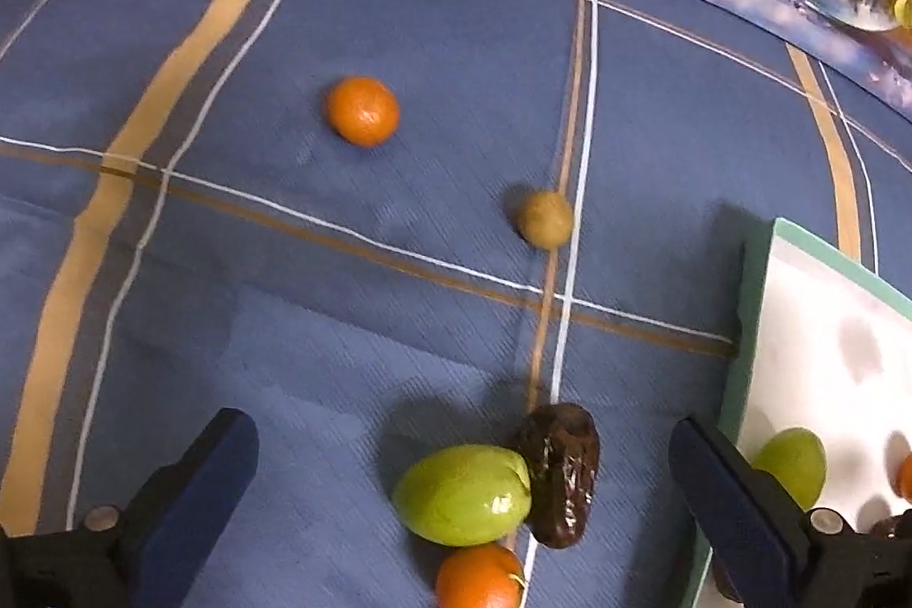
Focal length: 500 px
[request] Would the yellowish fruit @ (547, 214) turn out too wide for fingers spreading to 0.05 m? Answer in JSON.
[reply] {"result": false}
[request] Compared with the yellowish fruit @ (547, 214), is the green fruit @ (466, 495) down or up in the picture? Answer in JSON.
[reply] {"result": "down"}
